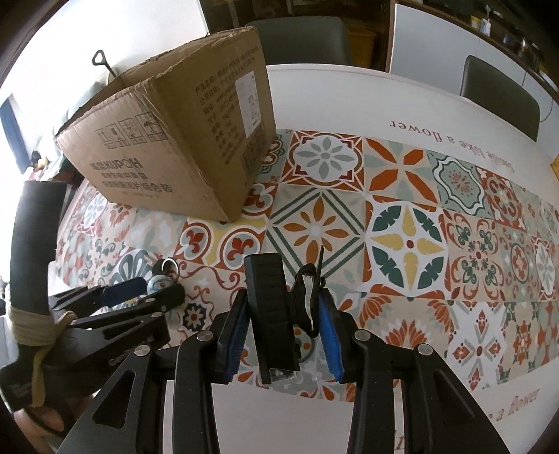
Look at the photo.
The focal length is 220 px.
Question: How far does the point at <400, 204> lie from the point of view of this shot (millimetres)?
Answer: It's roughly 195mm from the lens.

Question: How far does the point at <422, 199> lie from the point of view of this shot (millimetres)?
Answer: It's roughly 194mm from the lens.

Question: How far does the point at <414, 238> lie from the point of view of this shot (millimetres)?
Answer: It's roughly 178mm from the lens.

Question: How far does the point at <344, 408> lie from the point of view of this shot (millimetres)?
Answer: It's roughly 125mm from the lens.

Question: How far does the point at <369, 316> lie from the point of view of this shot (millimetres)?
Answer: It's roughly 155mm from the lens.

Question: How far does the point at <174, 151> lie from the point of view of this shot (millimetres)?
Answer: It's roughly 119mm from the lens.

